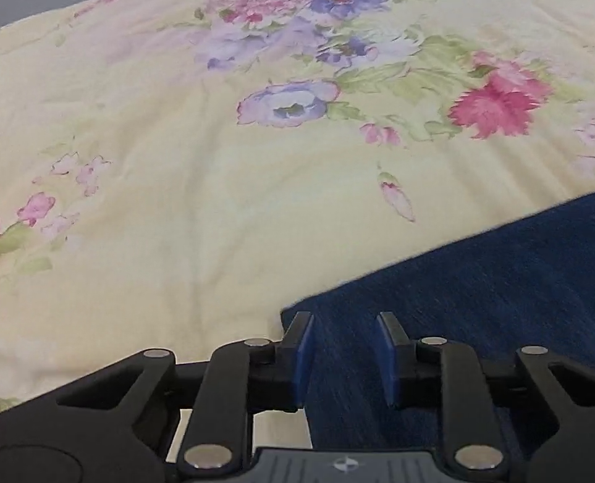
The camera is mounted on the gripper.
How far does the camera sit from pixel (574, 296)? 0.186 m
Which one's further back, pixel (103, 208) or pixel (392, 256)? pixel (103, 208)
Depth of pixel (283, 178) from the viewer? 0.301 m
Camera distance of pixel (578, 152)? 0.273 m
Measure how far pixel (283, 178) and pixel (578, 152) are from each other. 0.205 m
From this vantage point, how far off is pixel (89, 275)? 0.264 m
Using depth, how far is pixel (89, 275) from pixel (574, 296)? 0.268 m
